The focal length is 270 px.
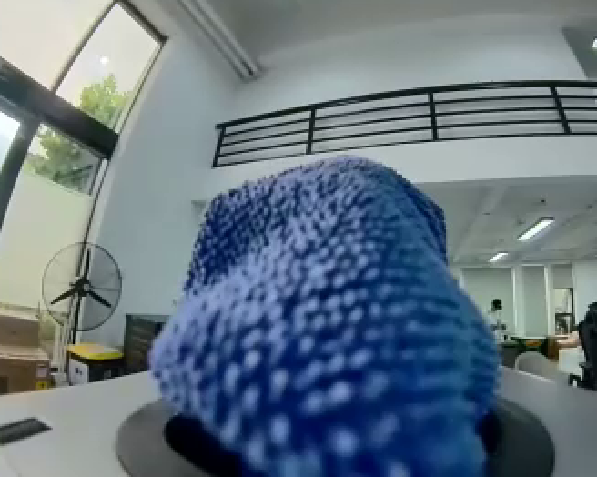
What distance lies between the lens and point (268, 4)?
359.2 centimetres

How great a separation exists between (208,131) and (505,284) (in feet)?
22.726

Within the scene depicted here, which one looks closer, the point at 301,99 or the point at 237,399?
the point at 237,399

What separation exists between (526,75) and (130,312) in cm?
541.9

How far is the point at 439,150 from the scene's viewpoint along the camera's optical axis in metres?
2.498

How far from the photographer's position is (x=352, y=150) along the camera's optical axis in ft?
9.630

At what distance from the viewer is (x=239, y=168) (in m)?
3.473

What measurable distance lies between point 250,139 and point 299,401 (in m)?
3.963

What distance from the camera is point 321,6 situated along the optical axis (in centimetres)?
355.2

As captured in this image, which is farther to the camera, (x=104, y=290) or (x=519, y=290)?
(x=519, y=290)

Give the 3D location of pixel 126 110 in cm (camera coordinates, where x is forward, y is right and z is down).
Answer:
(295.4, -215.2, -151.5)

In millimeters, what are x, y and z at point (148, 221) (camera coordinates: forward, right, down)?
(3119, -1781, -183)

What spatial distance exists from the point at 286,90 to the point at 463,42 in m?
2.606

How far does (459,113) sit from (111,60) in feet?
13.764

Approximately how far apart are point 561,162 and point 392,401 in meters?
3.259

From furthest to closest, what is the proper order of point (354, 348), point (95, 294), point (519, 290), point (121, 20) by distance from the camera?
point (519, 290)
point (121, 20)
point (95, 294)
point (354, 348)

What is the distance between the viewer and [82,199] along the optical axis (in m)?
2.635

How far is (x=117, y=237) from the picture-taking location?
2.768m

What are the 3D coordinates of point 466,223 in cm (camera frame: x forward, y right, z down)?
(390.0, 268.5, -21.8)

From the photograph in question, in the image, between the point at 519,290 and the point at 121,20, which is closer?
the point at 121,20

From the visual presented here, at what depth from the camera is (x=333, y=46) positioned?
352.0 cm

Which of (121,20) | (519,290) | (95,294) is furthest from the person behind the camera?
(519,290)

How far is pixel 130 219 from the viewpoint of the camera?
2.907 m
